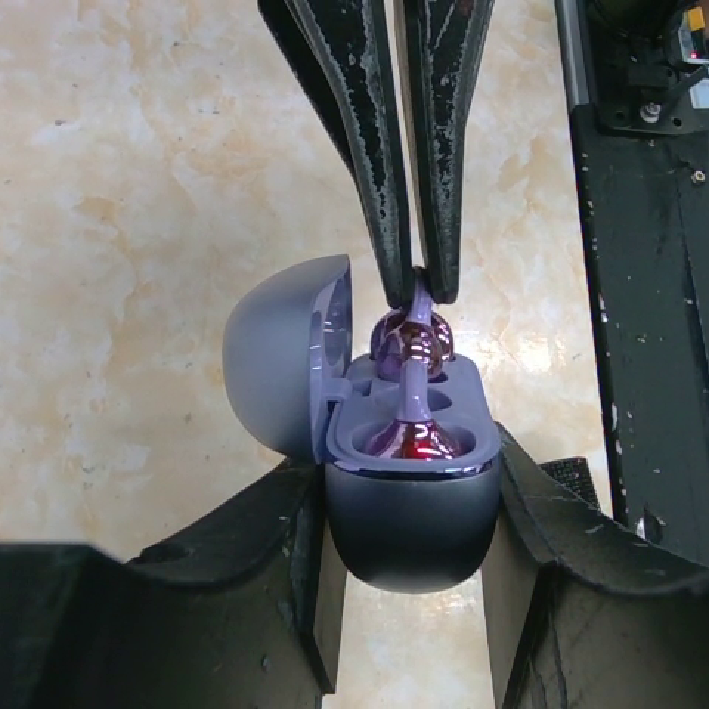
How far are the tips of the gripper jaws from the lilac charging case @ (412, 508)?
62 millimetres

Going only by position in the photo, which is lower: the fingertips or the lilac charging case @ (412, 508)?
the lilac charging case @ (412, 508)

